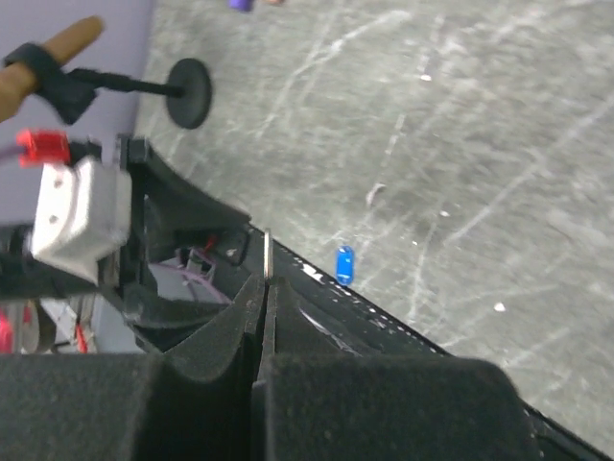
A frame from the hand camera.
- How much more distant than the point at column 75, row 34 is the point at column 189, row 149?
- 15.3 cm
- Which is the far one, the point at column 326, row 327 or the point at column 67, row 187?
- the point at column 326, row 327
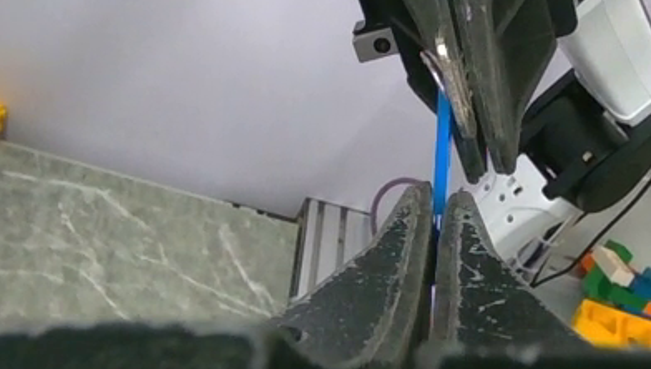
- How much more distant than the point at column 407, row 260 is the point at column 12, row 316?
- 60.3 cm
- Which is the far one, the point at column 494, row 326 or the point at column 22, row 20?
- the point at column 22, row 20
